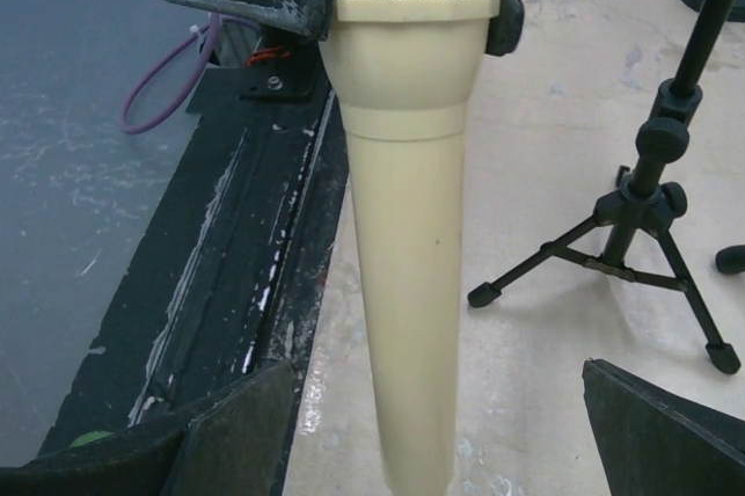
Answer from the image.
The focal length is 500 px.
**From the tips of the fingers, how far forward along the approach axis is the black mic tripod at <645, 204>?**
Roughly 134 mm.

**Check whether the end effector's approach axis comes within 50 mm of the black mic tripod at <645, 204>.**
no

